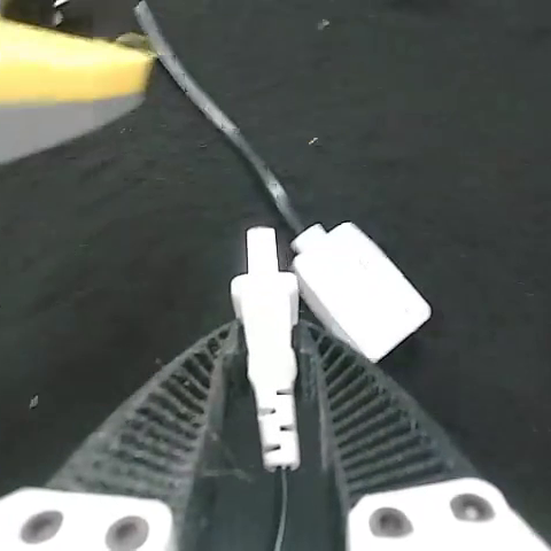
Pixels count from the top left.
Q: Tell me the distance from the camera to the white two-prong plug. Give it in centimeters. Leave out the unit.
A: 12.1
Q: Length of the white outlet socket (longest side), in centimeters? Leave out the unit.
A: 5.6
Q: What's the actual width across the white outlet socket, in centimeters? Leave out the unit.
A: 3.4
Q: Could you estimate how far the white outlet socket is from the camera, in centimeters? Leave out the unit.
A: 18.8
